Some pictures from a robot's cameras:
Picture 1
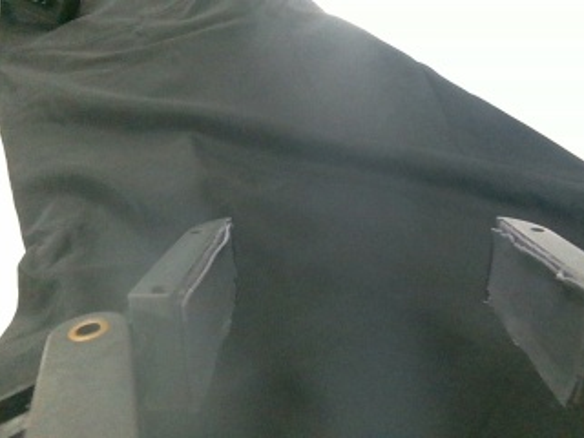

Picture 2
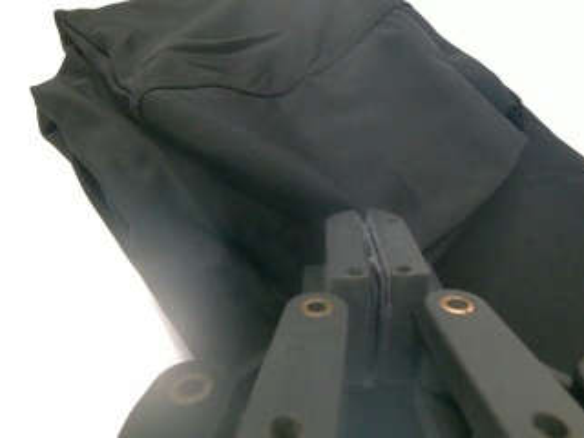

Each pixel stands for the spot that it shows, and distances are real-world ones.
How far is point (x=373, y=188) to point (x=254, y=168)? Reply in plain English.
~5.1 cm
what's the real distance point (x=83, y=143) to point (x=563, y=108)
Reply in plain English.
It comes to 24.4 cm.
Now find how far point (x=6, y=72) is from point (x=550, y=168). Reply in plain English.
Roughly 29.4 cm in a straight line.
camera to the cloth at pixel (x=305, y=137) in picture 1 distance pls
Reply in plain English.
Depth: 19.0 cm.
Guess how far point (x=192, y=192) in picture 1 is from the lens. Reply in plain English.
18.6 cm, roughly.
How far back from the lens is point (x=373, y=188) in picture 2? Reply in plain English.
Roughly 16.7 cm.
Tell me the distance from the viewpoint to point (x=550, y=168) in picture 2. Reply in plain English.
It's about 16.6 cm away.
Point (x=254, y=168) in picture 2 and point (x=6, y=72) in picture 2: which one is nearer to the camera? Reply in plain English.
point (x=254, y=168) in picture 2
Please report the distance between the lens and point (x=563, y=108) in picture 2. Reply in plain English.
The camera is 19.9 cm from point (x=563, y=108) in picture 2.
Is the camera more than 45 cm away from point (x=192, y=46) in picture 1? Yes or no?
No
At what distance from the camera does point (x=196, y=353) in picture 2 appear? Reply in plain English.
The camera is 12.6 cm from point (x=196, y=353) in picture 2.
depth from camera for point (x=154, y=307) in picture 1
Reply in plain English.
Point (x=154, y=307) in picture 1 sits about 6.8 cm away.
